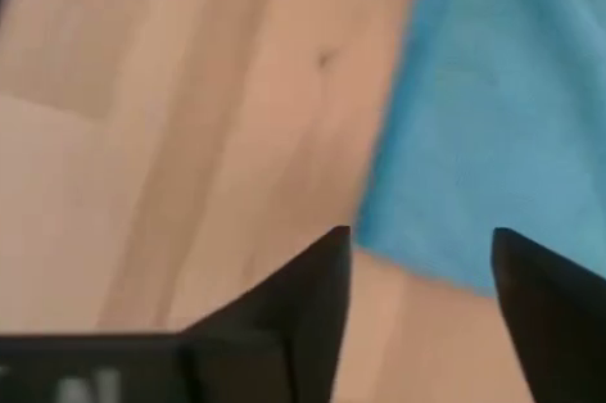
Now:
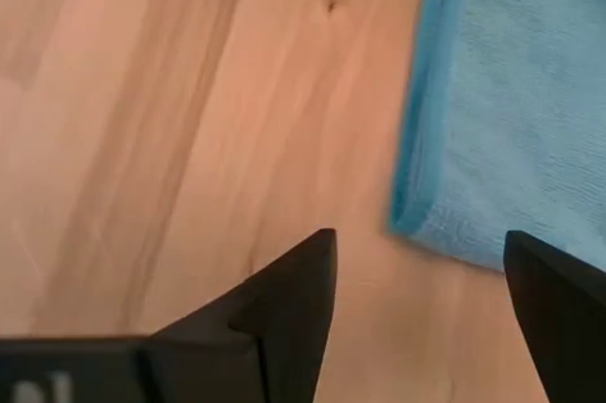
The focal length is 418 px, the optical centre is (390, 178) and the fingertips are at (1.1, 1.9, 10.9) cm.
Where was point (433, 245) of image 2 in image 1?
[385, 258]
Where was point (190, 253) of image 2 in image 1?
[210, 254]
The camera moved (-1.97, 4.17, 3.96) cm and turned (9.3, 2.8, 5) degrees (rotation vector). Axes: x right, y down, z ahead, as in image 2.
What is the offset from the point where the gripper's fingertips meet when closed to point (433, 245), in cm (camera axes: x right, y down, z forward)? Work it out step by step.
Match in image 1: (385, 258)
Lens distortion: small
Corrected for the turn = (385, 258) rotated by (-9.3, -2.8, -5) degrees = (374, 332)
Parallax in y = 332 - 245 = 87 px
Pixels from centre = 332 - 178 = 154 px
Depth = (focal length * move down - pixels from centre * move ahead) / parallax = (418 * 4.17 - 154 * 3.96) / 87 = (1743.06 - 609.84) / 87 = 1133.22 / 87 = 13.0 cm
Right of the camera = (x - centre x) * depth / focal length = (433 - 390) * 13.0 / 418 = 1.3 cm
Down from the camera = (y - centre y) * depth / focal length = (245 - 178) * 13.0 / 418 = 2.1 cm
Offset = (right, down, depth) - fingertips = (1.3, 2.1, 13.0) - (1.1, 1.9, 10.9) = (0.2, 0.2, 2.1) cm
Would closing now pinch that exact spot? no
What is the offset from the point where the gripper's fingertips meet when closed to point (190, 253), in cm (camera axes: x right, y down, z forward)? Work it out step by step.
Match in image 1: (210, 254)
Lens distortion: small
Corrected for the turn = (210, 254) rotated by (-9.3, -2.8, -5) degrees = (187, 347)
Parallax in y = 347 - 253 = 94 px
Pixels from centre = 347 - 178 = 169 px
Depth = (focal length * move down - pixels from centre * move ahead) / parallax = (418 * 4.17 - 169 * 3.96) / 94 = (1743.06 - 669.24) / 94 = 1073.82 / 94 = 11.4 cm
Right of the camera = (x - centre x) * depth / focal length = (190 - 390) * 11.4 / 418 = -5.5 cm
Down from the camera = (y - centre y) * depth / focal length = (253 - 178) * 11.4 / 418 = 2.0 cm
Offset = (right, down, depth) - fingertips = (-5.5, 2.0, 11.4) - (1.1, 1.9, 10.9) = (-6.6, 0.1, 0.5) cm
Would closing now pinch that exact spot? no
